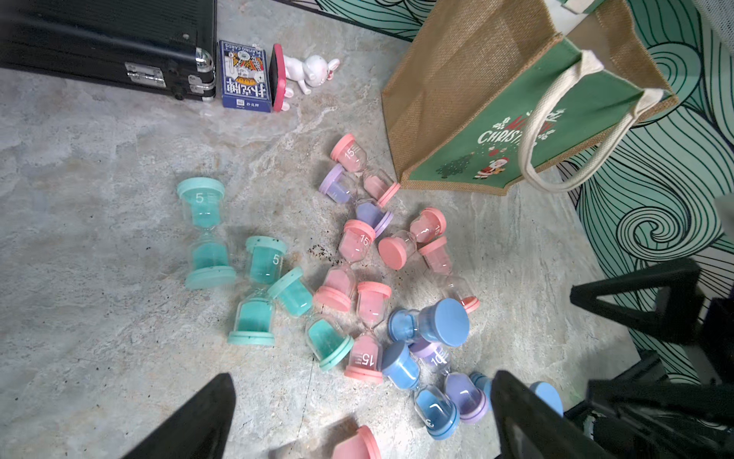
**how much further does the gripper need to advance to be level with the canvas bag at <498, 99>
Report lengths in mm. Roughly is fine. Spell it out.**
Two hundred thirty-seven millimetres.

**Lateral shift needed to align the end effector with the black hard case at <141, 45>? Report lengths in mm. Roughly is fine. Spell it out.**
Left two hundred twenty-two millimetres.

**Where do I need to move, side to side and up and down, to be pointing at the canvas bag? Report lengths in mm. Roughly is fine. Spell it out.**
Right one hundred forty-three millimetres, up eighty-five millimetres.

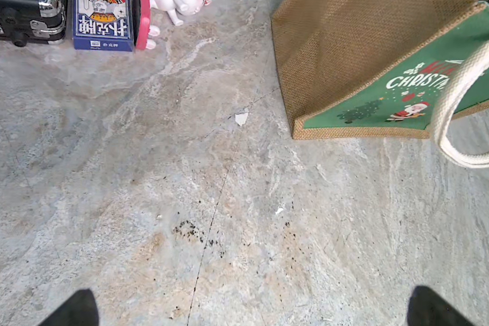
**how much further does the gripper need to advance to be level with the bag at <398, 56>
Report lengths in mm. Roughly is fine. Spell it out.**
One hundred ninety-four millimetres.

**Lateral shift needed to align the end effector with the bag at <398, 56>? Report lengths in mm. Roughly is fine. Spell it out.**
Right one hundred twenty-four millimetres.

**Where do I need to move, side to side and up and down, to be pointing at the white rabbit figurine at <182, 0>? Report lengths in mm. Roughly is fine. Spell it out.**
Left eighty-three millimetres, up forty millimetres.

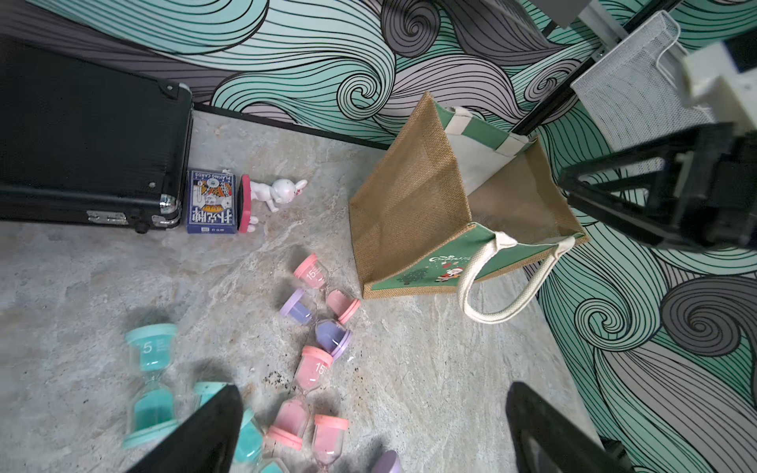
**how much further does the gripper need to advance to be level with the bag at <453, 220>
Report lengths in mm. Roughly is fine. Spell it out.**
Two hundred six millimetres.

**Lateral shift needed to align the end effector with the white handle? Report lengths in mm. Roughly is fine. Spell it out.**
Right one hundred forty-one millimetres.

